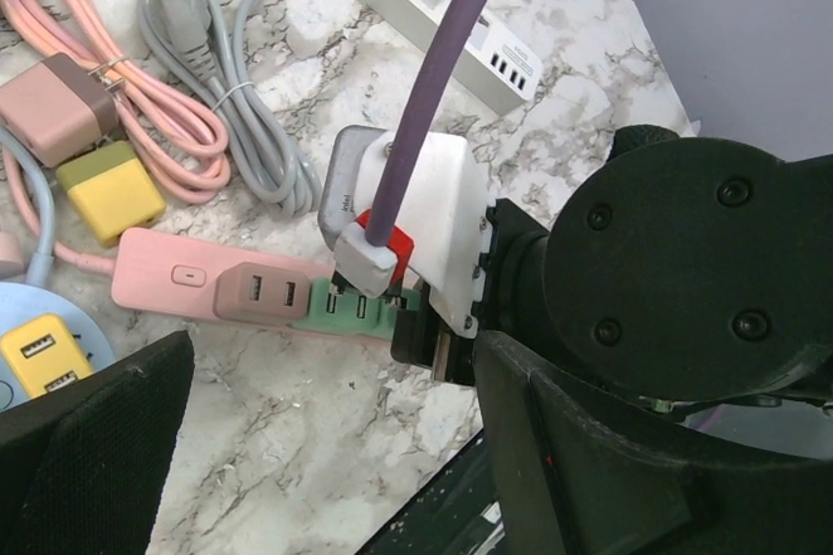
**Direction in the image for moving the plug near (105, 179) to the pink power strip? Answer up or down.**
down

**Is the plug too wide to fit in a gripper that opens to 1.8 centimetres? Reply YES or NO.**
YES

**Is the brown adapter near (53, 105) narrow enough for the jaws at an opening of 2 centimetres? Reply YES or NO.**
NO

